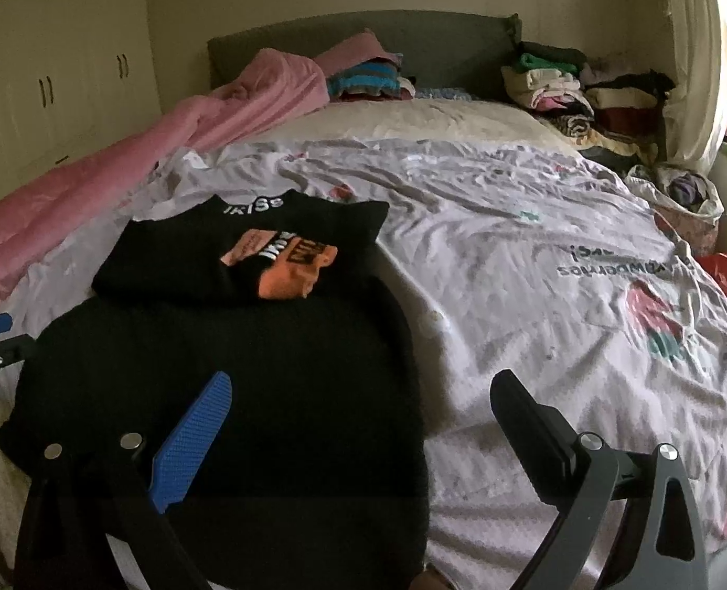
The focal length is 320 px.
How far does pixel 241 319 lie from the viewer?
0.27 metres

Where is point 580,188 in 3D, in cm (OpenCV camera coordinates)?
(41.8, -20.0, 49.2)

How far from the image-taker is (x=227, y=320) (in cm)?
26.7

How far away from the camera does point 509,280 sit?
30.3 centimetres

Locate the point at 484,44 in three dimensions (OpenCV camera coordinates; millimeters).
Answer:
(762, -1546, 1439)

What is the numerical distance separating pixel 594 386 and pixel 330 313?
220 millimetres

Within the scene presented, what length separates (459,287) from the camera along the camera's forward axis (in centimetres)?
30.2

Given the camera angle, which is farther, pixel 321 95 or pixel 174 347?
pixel 321 95

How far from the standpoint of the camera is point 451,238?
37.0cm

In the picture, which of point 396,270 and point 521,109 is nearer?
point 396,270

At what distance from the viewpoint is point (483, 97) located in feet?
5.34

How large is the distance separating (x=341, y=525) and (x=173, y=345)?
201 millimetres

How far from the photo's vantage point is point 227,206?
1.461 feet

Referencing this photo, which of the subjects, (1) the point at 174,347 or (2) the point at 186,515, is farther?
(1) the point at 174,347

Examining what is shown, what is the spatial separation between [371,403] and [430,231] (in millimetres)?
249

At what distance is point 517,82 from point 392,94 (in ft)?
2.35

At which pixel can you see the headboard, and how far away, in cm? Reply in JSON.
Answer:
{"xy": [446, 50], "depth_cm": 151.1}

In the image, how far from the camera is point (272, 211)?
0.43m

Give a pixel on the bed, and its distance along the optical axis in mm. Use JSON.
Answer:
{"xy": [547, 275], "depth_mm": 303}
